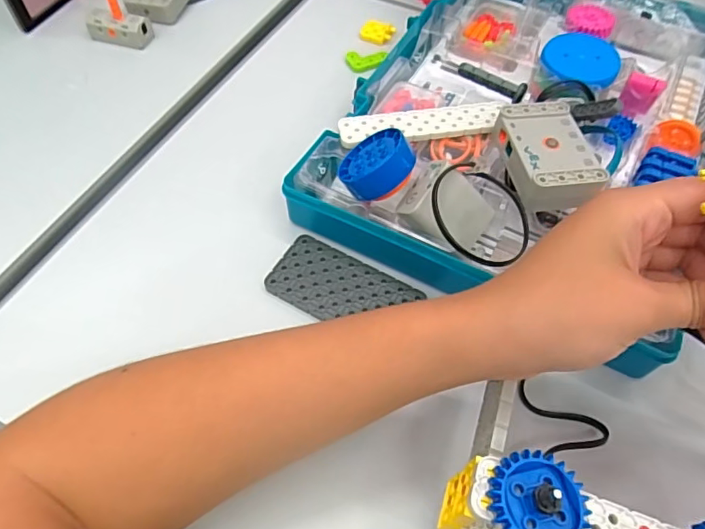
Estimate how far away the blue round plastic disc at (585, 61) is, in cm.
42.2
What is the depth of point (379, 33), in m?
0.489
